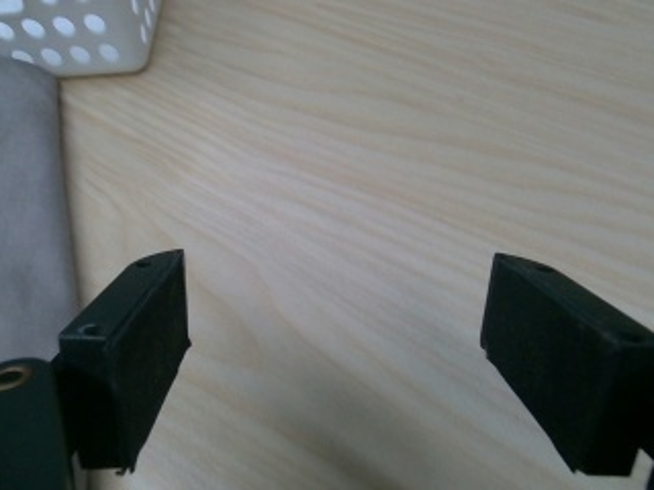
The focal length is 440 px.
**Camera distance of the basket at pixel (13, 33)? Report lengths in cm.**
18.7

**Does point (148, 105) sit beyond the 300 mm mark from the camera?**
nope

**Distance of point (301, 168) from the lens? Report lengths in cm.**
18.6

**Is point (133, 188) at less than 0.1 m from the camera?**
nope

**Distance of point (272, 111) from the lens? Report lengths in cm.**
20.4

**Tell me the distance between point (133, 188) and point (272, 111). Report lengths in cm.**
7.2

